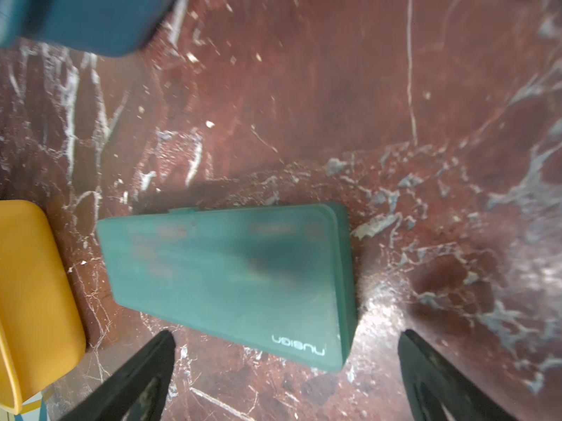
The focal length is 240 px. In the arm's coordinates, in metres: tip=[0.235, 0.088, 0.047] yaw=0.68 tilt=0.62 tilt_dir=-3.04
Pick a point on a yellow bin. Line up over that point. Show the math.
Yellow bin: pixel (13, 295)
Spot straight below the gripper: (300, 324)
Offset right in the picture ≈ -0.343 m
Offset up in the picture ≈ -0.068 m, ignoring height (the point only appears above the landing spot because of the viewpoint)
Picture right, in the arm's axes = (cos(yaw), sin(yaw)) = (cos(0.68), sin(0.68)) = (0.778, 0.629)
Picture up, in the arm's axes = (-sin(yaw), cos(yaw)) = (-0.629, 0.778)
Move = offset right × picture right + offset up × picture up = -0.343 × (0.778, 0.629) + (-0.068) × (-0.629, 0.778) = (-0.224, -0.269) m
Goal = tip + move = (0.235, 0.088) + (-0.224, -0.269) = (0.011, -0.181) m
Distance to move = √((-0.224)² + (-0.269)²) = 0.350 m
Lined up before the move (within 0.02 m)? 0.350 ≥ 0.02, so no
